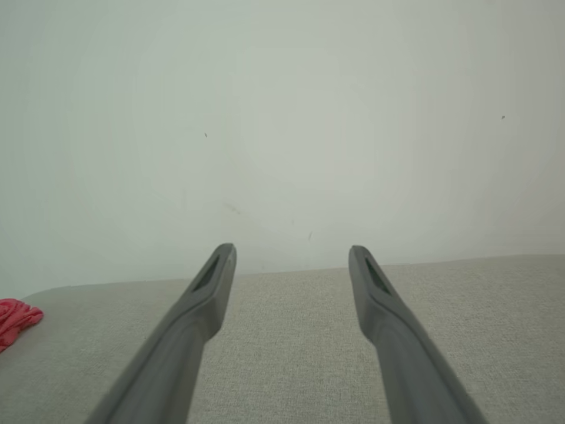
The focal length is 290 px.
Q: Which is the more faraway one, the point at (381, 280) or the point at (474, 319)?
A: the point at (474, 319)
Q: Which is the more faraway one, the point at (446, 241) or the point at (561, 403)?
A: the point at (446, 241)
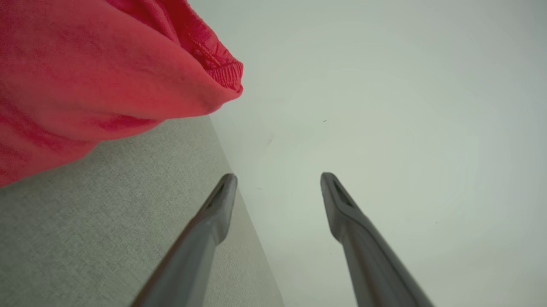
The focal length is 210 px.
Q: Which is the more faraway one, the red garment at (94, 76) or the point at (336, 43)?
A: the point at (336, 43)
Q: Which is the more faraway one, the point at (386, 29) or the point at (452, 208)?
A: the point at (452, 208)
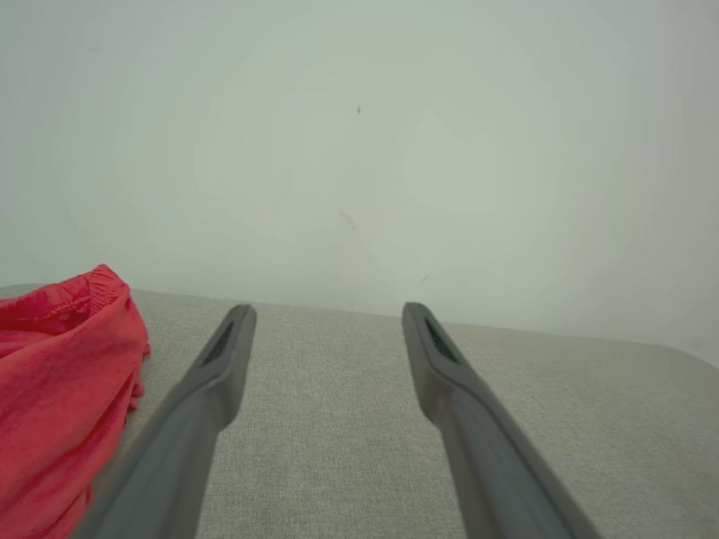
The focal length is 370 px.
Q: Which is the more faraway one, the point at (627, 185) or the point at (317, 57)?
A: the point at (627, 185)
Q: Which is the more faraway one, the point at (329, 128) or the point at (403, 495)?
A: the point at (329, 128)
